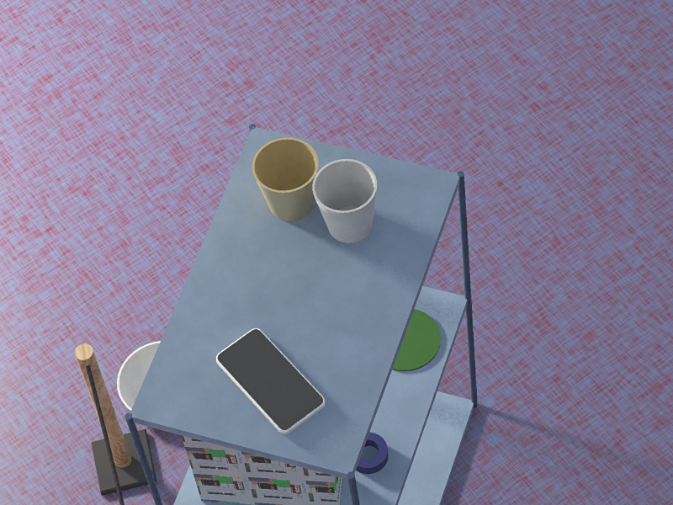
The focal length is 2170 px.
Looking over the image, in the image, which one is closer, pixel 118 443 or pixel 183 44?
pixel 118 443

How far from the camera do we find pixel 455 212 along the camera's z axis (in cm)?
362.9

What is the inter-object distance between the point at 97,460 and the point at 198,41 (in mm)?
846

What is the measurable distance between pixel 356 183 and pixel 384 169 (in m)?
0.082

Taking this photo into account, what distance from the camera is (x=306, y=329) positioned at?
2779mm

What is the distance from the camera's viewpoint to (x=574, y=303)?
11.535 ft

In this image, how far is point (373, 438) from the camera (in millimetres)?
3021

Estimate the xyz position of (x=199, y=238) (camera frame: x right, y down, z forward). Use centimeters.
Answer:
(-22.9, -2.3, 364.4)

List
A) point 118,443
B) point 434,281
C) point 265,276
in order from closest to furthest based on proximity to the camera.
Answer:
point 265,276 < point 118,443 < point 434,281

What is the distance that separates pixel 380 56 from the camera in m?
3.818

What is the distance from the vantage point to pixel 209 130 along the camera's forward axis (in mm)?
3762

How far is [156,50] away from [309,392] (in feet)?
4.257

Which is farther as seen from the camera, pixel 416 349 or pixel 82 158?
pixel 82 158

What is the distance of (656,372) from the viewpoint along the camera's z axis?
11.273 feet

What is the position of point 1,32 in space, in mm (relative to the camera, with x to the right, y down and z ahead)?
(-605, -397, 3918)

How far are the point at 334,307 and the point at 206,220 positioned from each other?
35.61 inches

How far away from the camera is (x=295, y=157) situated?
9.378 ft
